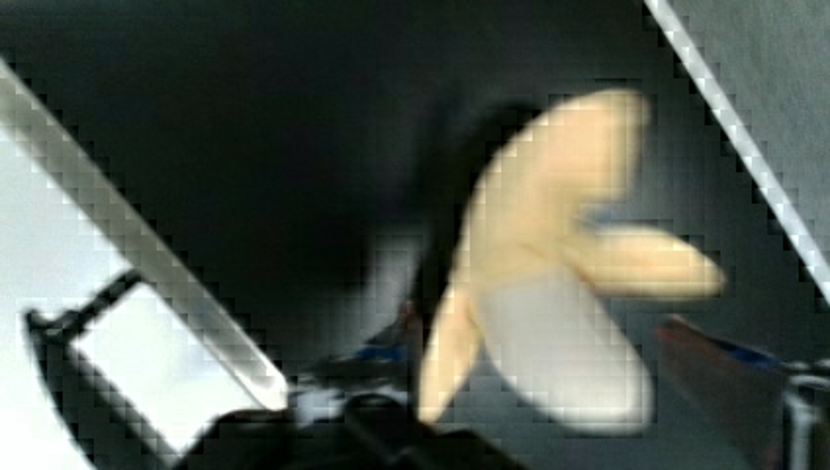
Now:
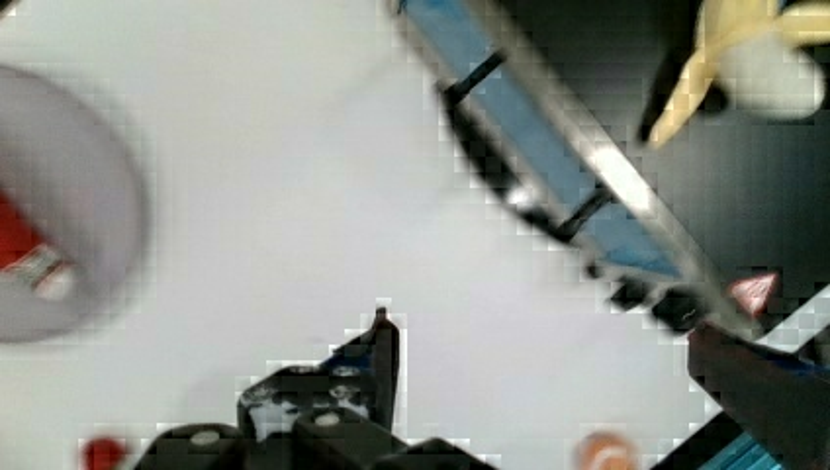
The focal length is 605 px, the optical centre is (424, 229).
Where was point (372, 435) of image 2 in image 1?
on the gripper
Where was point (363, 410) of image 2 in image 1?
on the gripper
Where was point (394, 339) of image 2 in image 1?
on the gripper
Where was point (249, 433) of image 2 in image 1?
on the gripper
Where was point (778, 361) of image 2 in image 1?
on the gripper
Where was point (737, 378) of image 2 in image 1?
on the gripper
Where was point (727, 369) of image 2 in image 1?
on the gripper
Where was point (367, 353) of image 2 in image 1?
on the gripper
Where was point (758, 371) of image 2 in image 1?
on the gripper
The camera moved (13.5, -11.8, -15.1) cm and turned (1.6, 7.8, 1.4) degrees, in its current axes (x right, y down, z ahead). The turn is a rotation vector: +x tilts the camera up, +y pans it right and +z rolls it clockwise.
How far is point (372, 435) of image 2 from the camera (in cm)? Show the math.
In image 1: it moves with the camera, so can't triangulate
Depth by eye ≈ 9.6 cm
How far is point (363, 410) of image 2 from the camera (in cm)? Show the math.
In image 1: it moves with the camera, so can't triangulate
Depth by eye ≈ 10.8 cm
